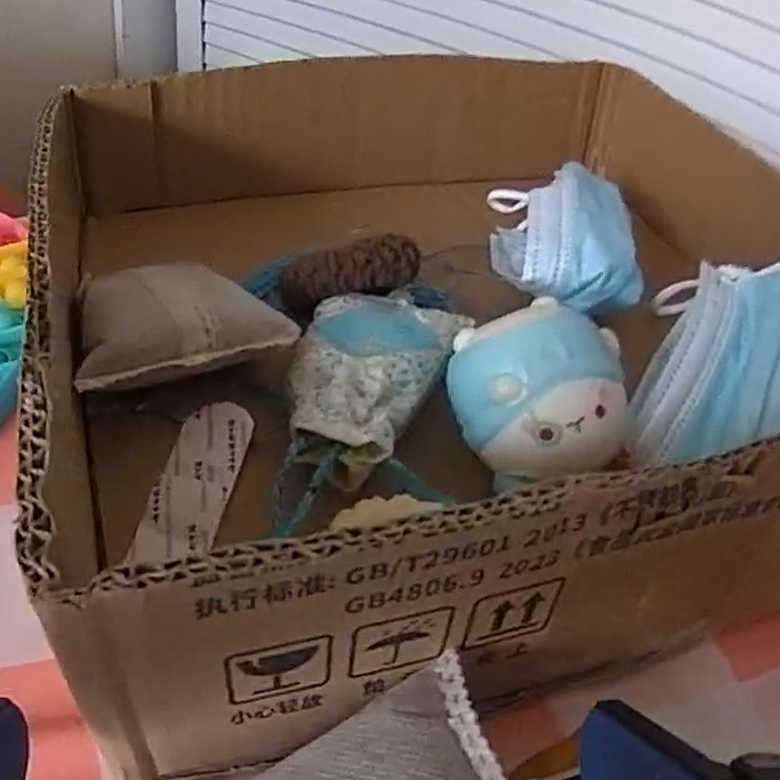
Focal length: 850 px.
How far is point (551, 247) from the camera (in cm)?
25.4
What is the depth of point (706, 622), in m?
0.202
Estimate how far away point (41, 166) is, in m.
0.244
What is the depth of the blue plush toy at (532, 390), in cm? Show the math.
Physical span ≈ 4.6 cm
Edges: (450, 404), (623, 376)
Apparent span = sqrt((623 - 450)^2 + (404 - 376)^2) = 175 px
Distance = focal length * physical span / apparent span = 850 * 4.6 / 175 = 22.3 cm
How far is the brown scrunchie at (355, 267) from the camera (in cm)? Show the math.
Physical span ≈ 4.6 cm
Edges: (279, 294), (421, 250)
Apparent span = sqrt((421 - 279)^2 + (294 - 250)^2) = 149 px
Distance = focal length * physical span / apparent span = 850 * 4.6 / 149 = 26.2 cm
